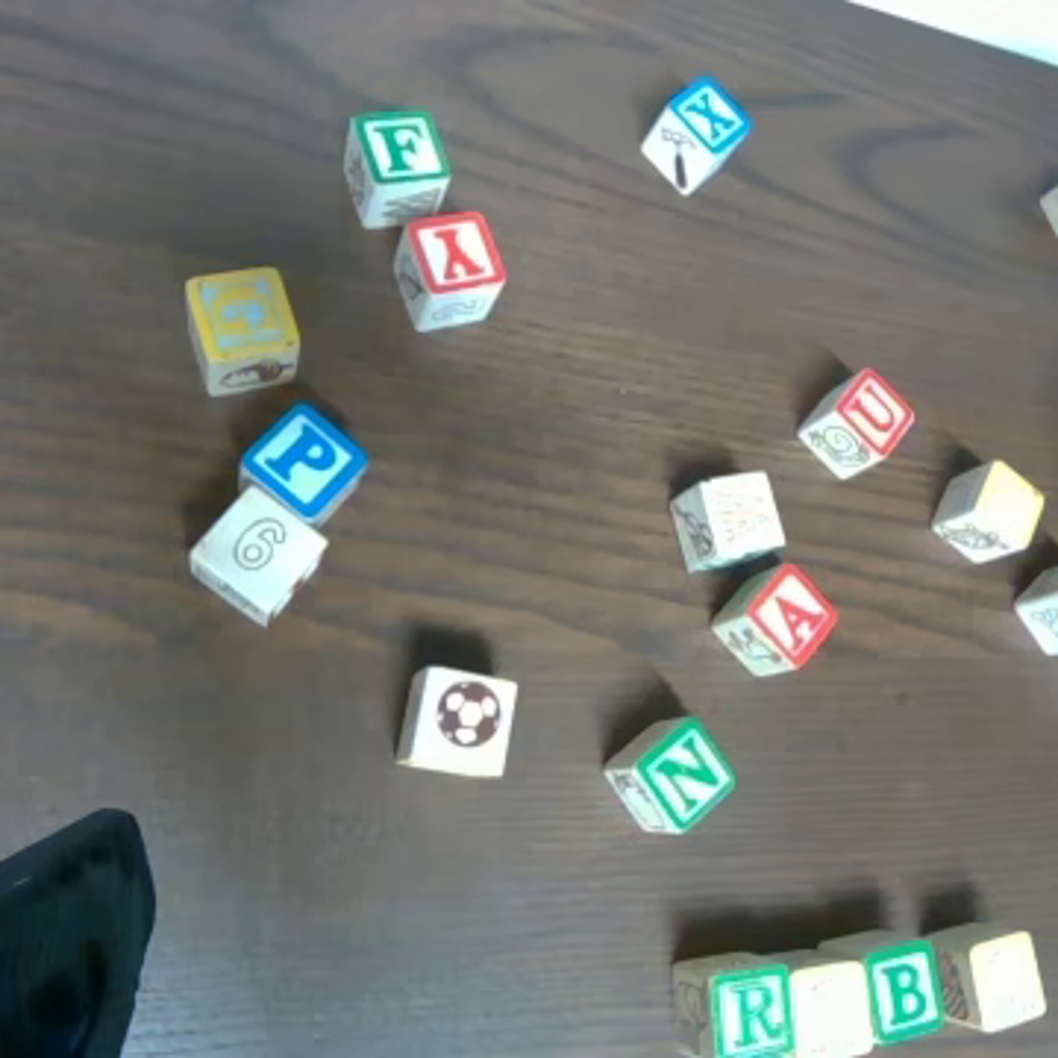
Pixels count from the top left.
If the camera image were flipped horizontally, on which side of the pale block at x=985, y=524 would the yellow block at x=239, y=312 appear, right or left?
[a] right [b] left
-> a
Suppose the pale block at x=985, y=524 is to be moved into the yellow block at x=239, y=312's column of the photo. Is the needed shift toward the right?
[a] no [b] yes
-> a
With pixel rows counted downward from the top edge, which has the smaller row number, the yellow block at x=239, y=312 or the pale block at x=985, y=524?
[a] the yellow block [b] the pale block
-> a
